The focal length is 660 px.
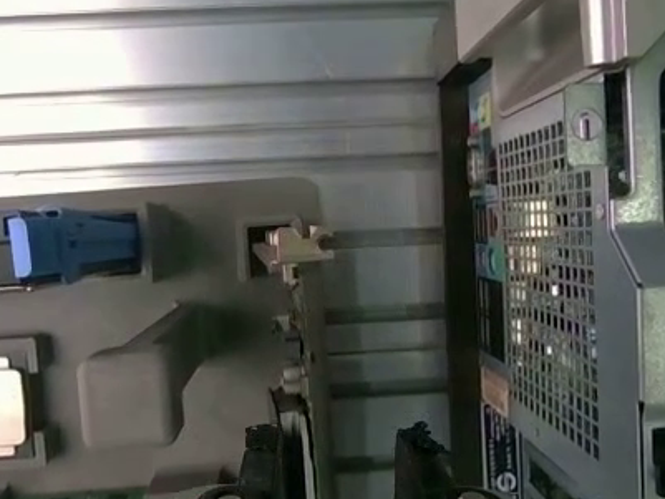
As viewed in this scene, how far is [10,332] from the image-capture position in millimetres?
322

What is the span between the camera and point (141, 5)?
13.08 inches

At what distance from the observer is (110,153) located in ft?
1.097

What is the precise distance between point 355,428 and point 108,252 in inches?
6.70

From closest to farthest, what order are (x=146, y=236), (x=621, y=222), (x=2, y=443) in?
(x=621, y=222) < (x=146, y=236) < (x=2, y=443)

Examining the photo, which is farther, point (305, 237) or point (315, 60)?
point (315, 60)

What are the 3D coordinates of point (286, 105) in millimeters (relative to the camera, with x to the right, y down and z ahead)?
(-24, -75, 339)

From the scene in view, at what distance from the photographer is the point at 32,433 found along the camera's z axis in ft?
1.035

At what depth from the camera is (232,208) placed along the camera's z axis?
333 mm

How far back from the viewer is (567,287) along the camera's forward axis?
22.5cm

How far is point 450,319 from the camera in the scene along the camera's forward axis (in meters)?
0.331

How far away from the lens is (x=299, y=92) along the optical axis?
1.112 feet

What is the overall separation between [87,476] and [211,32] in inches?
9.36

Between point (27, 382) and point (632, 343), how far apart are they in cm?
26.9

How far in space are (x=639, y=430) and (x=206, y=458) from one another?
22.2cm

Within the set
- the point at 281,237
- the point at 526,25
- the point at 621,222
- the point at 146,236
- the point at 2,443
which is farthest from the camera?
the point at 2,443

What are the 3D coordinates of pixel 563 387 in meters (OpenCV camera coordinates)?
(0.081, 0.049, 0.233)

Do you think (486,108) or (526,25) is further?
(486,108)

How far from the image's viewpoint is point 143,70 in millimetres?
334

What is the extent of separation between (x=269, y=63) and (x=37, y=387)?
0.203 m

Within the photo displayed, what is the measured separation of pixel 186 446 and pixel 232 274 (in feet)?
0.303

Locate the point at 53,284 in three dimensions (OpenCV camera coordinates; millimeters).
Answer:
(-86, 11, 198)
